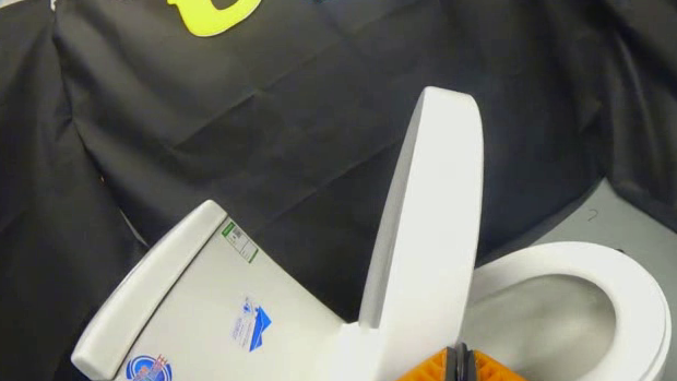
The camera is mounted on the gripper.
- What distance separates the tank at (216, 320) from the surface at (278, 14) in centimeters?
- Around 101.3 centimeters.
- The tank at (216, 320) is it farther from camera than the surface at (356, 116)? Reply YES or NO.
- NO
- How far off is the surface at (223, 91) from whoever took this picture in centimeters?
- 108.3 centimeters from the camera.
- If I'm looking through this camera, how far away is the surface at (417, 69) in centimeters?
- It's about 104.5 centimeters away.
- distance camera the surface at (675, 212)
I need it in centimeters.
- It's about 74.4 centimeters away.
